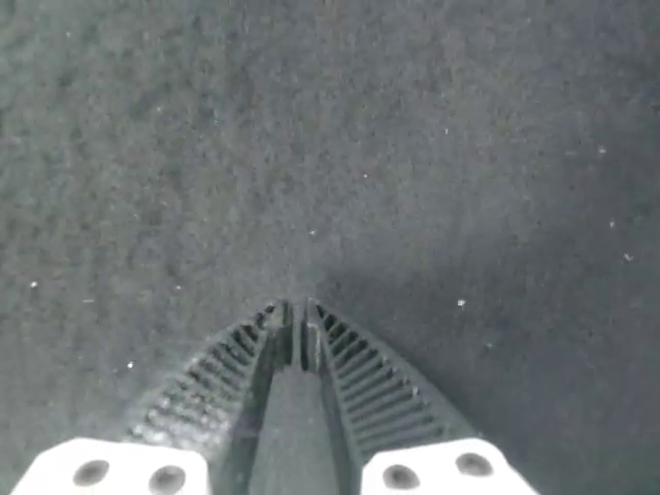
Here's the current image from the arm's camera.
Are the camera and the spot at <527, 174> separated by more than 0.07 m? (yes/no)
Yes
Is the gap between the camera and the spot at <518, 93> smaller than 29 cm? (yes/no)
Yes
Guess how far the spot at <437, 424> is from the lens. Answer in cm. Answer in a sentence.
From the viewpoint of this photo, the spot at <437, 424> is 8.9 cm away.
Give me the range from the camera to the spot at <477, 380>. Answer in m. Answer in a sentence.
The range from the camera to the spot at <477, 380> is 0.139 m.
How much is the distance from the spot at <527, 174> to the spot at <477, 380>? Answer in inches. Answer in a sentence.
The direct distance between the spot at <527, 174> and the spot at <477, 380> works out to 2.5 in.
